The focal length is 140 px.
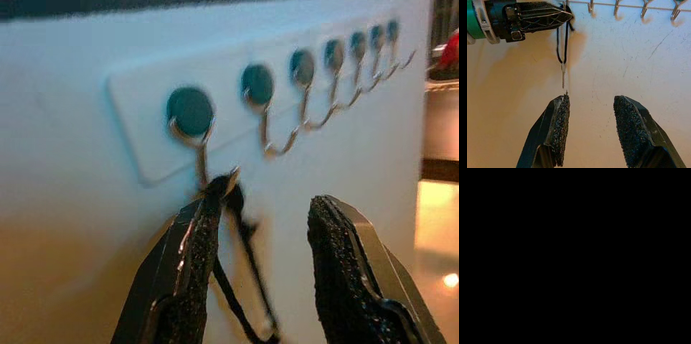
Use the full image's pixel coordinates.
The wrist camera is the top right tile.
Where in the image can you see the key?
(563,75)

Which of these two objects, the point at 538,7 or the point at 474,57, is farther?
the point at 474,57

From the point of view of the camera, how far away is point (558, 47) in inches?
10.58

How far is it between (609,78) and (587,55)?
0.191 ft

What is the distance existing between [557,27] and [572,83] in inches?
4.54

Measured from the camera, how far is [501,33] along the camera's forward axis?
18.8 cm

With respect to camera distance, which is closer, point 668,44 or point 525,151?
point 525,151

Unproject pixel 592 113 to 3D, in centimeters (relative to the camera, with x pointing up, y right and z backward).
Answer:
(-6.5, 2.9, -29.5)

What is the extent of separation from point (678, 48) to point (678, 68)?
3.1 centimetres

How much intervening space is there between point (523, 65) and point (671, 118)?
0.992 feet

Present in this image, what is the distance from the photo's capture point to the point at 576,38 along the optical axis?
255mm

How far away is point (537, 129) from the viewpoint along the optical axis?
74 mm

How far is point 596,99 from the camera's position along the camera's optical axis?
0.925 feet

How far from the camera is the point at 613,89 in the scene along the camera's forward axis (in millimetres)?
265

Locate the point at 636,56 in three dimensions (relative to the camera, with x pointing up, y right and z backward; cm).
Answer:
(4.3, 9.6, -23.5)

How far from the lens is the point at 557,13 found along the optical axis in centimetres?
18.6

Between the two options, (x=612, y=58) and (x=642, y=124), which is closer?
(x=642, y=124)

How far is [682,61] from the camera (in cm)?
21.7
